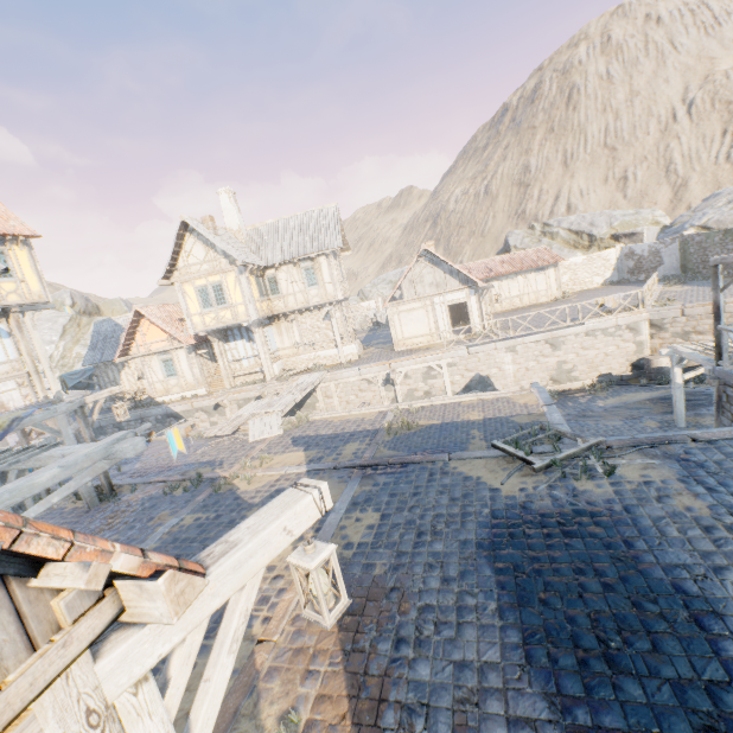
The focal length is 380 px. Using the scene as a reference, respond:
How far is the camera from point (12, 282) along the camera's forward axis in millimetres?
16515

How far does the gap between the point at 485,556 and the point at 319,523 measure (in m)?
3.22

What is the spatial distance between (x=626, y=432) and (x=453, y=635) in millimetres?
13701

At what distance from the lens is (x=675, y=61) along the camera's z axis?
2447 inches

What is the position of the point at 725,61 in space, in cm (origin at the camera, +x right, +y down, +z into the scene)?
(5356, -4570, 5711)

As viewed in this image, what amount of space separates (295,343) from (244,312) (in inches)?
185

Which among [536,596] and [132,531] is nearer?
[536,596]

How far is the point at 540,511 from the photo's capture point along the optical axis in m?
6.38

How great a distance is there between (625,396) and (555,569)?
16152 millimetres

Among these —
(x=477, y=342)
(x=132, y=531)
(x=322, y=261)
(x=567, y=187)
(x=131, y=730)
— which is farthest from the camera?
(x=567, y=187)

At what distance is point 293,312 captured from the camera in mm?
24772

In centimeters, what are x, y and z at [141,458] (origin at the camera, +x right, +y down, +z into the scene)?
(-840, 342, 1408)

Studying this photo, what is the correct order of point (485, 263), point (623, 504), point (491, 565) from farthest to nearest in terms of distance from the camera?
point (485, 263), point (623, 504), point (491, 565)

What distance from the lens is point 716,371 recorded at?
10640mm

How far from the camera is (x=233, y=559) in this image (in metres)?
2.11

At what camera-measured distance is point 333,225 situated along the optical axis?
23645 millimetres

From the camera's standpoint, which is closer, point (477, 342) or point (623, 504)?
point (623, 504)

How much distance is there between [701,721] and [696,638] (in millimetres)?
868

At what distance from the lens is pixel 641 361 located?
65.5 feet

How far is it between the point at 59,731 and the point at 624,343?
23606 millimetres

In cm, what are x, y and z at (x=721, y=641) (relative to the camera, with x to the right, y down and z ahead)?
(357, 276, 389)

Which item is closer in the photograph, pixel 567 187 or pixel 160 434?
pixel 160 434

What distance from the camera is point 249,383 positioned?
949 inches
